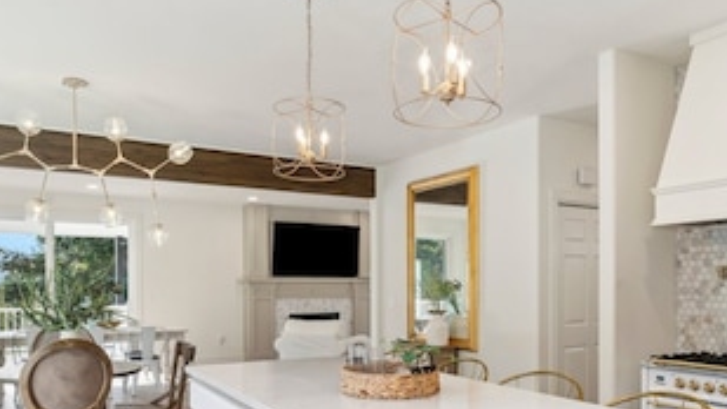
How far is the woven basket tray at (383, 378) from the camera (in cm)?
226.0
